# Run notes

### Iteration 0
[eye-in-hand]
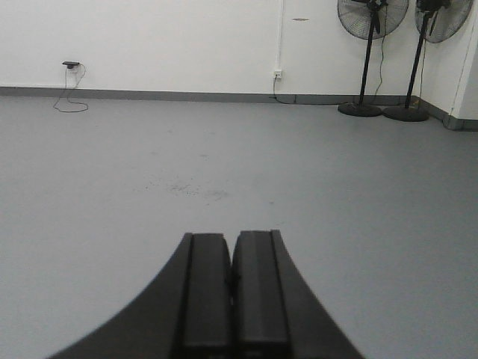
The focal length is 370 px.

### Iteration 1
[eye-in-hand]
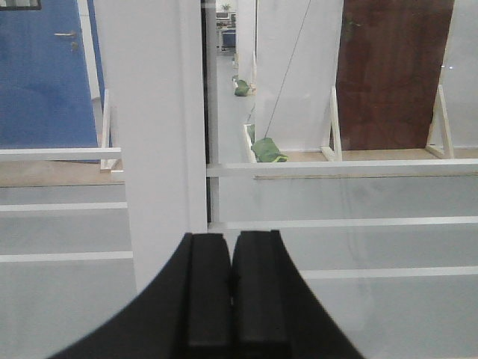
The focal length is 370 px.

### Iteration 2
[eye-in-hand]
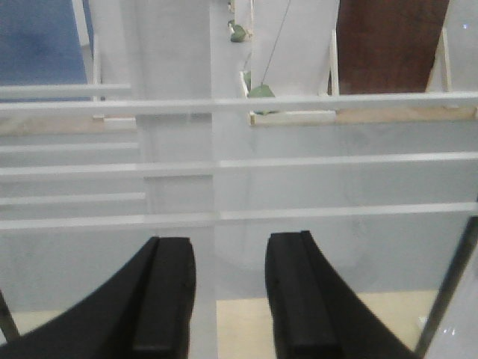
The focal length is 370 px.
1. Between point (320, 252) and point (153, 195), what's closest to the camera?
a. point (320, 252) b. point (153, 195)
a
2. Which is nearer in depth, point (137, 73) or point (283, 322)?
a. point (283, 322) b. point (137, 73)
a
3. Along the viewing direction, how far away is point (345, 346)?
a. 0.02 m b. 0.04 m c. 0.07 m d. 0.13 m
c
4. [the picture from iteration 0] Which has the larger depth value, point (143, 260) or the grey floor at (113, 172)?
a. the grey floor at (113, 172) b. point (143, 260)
a
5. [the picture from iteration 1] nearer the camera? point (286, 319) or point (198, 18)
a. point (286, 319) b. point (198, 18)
a
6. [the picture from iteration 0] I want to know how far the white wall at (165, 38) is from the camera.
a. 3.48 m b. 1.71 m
a
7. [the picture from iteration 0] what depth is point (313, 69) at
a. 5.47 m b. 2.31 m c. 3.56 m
c
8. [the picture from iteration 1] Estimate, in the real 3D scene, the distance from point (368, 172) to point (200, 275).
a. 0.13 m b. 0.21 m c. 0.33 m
c
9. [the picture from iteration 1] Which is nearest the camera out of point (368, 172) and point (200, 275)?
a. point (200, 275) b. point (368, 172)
a
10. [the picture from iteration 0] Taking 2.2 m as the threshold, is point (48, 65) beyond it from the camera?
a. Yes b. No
a
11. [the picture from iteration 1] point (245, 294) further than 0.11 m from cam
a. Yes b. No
b
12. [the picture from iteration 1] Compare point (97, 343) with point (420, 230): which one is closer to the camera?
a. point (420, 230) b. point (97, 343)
b
